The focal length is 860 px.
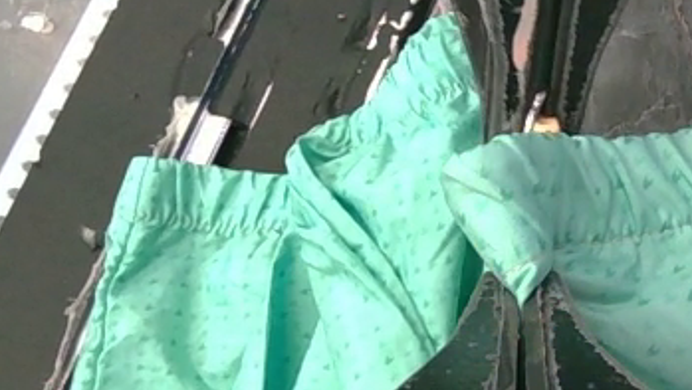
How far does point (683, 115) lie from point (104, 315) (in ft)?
0.627

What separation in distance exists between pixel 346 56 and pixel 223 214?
0.071m

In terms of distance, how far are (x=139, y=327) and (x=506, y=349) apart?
196 mm

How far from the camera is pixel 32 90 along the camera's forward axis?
35.3 centimetres

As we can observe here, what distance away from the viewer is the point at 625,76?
272 mm

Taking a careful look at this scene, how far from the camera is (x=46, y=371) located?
0.312 meters

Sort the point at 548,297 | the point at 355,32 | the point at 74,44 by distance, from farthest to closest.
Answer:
the point at 74,44
the point at 355,32
the point at 548,297

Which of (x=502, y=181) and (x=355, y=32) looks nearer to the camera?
(x=502, y=181)

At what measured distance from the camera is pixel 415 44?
26.7cm

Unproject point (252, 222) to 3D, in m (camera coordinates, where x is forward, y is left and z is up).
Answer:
(0.288, 0.028, -0.009)

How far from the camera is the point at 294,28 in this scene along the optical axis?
32.3cm

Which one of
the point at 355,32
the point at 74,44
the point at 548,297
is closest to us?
the point at 548,297

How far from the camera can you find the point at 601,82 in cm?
27.4

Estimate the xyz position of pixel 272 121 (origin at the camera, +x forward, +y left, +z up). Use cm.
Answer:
(31.5, 2.4, 2.6)

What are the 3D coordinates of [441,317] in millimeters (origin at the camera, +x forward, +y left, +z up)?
(231, -26, -33)

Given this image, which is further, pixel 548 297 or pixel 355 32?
pixel 355 32

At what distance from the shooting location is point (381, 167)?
0.247 metres

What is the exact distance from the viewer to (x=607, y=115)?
270 mm

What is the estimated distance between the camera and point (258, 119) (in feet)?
1.042

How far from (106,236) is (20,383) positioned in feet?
0.180

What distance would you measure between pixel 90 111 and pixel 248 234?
0.302ft

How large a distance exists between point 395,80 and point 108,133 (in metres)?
0.121
